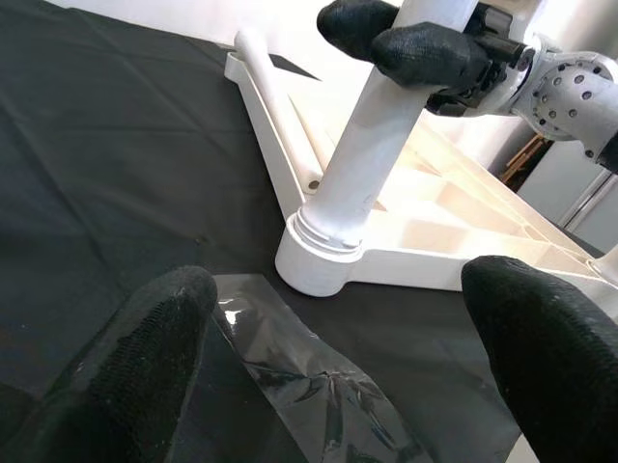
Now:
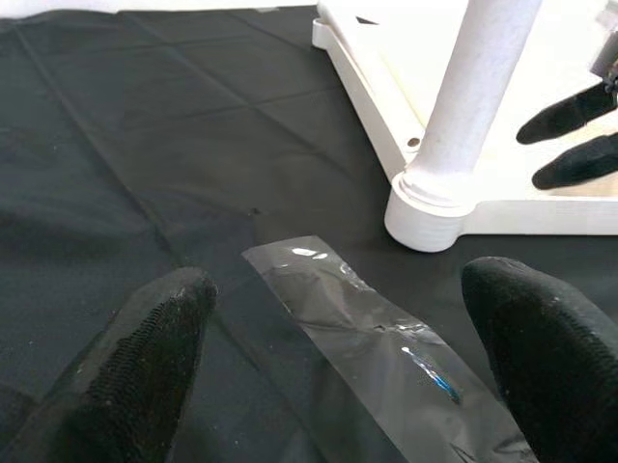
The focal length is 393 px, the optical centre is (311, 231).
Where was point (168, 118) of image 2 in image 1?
[114, 125]
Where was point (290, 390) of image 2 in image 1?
[229, 436]
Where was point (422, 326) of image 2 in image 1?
[363, 375]
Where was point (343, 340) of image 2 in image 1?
[287, 384]
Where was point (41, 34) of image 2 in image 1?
out of view
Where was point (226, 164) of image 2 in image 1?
[174, 185]
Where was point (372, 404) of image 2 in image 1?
[315, 457]
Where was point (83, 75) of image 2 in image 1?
[18, 59]
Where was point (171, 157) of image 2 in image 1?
[113, 166]
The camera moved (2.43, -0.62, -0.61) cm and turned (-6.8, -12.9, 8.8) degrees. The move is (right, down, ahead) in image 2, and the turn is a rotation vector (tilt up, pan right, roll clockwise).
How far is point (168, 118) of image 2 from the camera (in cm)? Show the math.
Match in image 1: (114, 125)
Lens distortion: small
With the camera's turn undone = (114, 125) rotated by (6.8, 12.9, -8.8) degrees = (194, 108)
Disparity in x = 194 - 168 = 26 px
Pixels from centre = 194 - 311 = -117 px
Depth = (focal length * move right - pixels from centre * move ahead) / disparity = (393 * 2.43 - (-117) * (-0.61)) / 26 = (954.99 - 71.37) / 26 = 883.62 / 26 = 34.0 cm
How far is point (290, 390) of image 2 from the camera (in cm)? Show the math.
Match in image 1: (229, 436)
Lens distortion: small
With the camera's turn undone = (229, 436) rotated by (6.8, 12.9, -8.8) degrees = (347, 381)
Disparity in x = 347 - 290 = 57 px
Pixels from centre = 347 - 311 = 36 px
Depth = (focal length * move right - pixels from centre * move ahead) / disparity = (393 * 2.43 - 36 * (-0.61)) / 57 = (954.99 - (-21.96)) / 57 = 976.95 / 57 = 17.1 cm
